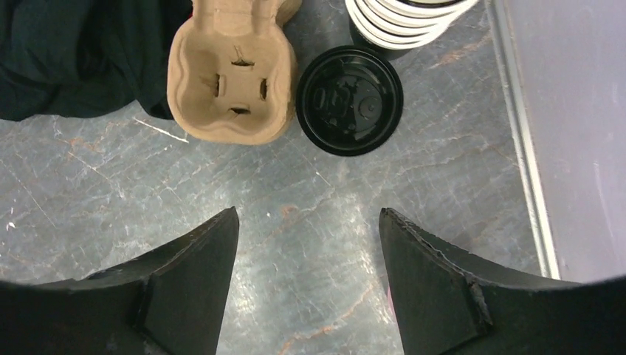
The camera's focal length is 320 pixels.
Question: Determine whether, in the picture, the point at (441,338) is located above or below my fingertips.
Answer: Below.

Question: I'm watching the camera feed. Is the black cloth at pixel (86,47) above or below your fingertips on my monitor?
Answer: Above.

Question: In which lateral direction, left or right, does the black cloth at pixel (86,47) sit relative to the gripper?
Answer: Left.

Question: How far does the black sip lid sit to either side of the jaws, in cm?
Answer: Right: 3.6 cm.

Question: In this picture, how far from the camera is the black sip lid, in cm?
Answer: About 27.9 cm.

